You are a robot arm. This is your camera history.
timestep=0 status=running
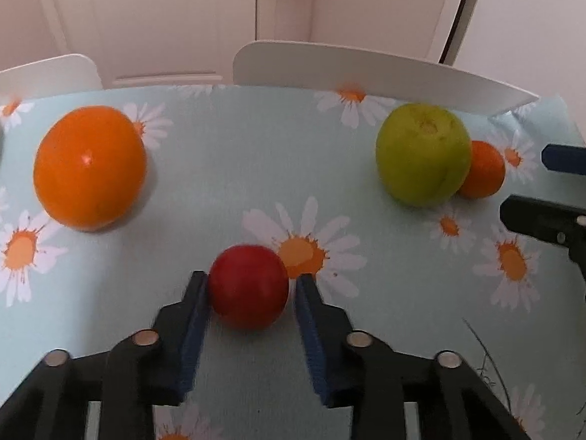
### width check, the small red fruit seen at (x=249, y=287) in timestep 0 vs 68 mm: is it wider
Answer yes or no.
no

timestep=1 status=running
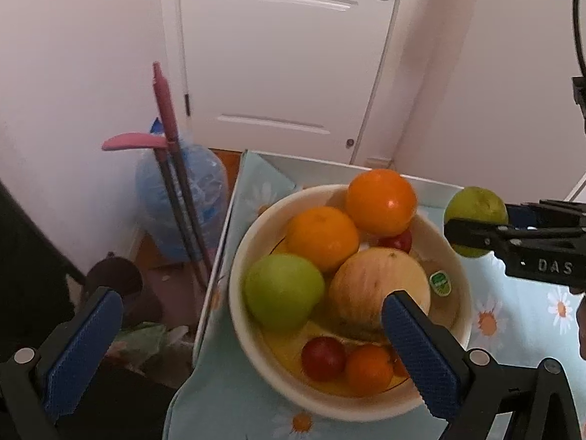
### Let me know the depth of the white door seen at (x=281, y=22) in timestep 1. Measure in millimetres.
935

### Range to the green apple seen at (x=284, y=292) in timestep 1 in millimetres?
187

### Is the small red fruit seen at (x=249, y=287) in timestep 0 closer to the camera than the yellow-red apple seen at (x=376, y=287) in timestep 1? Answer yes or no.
yes

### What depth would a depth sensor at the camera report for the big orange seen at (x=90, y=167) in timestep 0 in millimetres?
115

